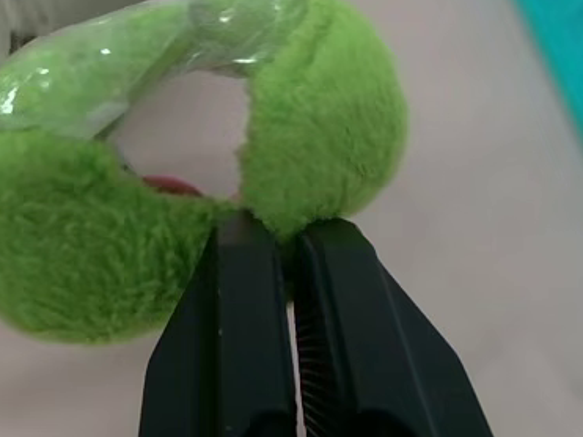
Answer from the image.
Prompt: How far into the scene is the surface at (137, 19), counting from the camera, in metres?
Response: 0.089 metres

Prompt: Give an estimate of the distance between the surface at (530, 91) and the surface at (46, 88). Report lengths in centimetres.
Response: 35.3 centimetres

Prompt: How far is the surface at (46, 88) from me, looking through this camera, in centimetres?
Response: 8.2 centimetres

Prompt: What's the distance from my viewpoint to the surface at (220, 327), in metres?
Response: 0.067 metres

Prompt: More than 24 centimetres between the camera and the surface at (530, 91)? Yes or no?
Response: yes

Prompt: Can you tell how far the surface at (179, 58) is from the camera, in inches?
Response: 3.6 inches

